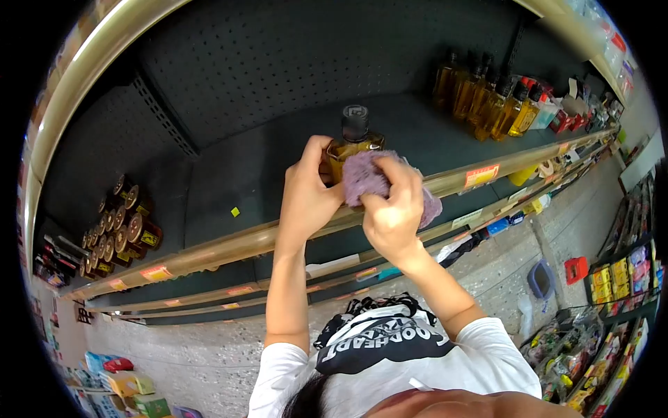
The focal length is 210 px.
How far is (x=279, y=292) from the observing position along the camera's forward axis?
0.285 metres

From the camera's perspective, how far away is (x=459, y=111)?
391 mm

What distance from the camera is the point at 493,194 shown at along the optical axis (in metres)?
0.689

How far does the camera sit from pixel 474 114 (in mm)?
369

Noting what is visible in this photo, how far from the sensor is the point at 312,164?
238 mm

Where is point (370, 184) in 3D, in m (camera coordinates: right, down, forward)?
(0.027, -0.028, 0.216)

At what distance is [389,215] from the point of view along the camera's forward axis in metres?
0.226

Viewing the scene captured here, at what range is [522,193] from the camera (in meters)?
0.629

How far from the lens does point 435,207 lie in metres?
0.284

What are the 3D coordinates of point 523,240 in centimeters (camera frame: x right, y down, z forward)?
(161.2, 25.8, 140.6)

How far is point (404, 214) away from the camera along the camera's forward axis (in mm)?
226

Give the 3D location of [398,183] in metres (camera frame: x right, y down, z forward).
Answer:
(0.056, -0.029, 0.214)
